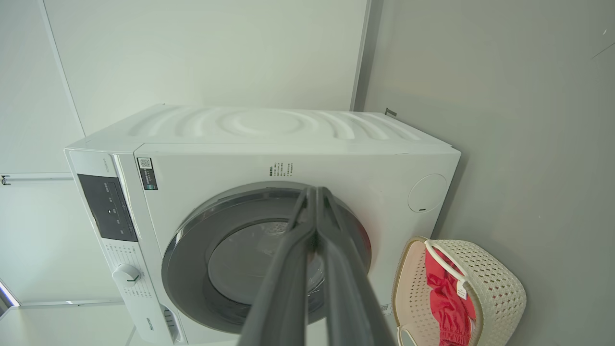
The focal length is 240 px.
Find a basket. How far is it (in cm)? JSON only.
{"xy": [499, 288], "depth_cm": 35.3}
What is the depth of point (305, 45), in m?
0.847
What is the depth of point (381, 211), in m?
0.489
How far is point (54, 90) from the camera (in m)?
0.744
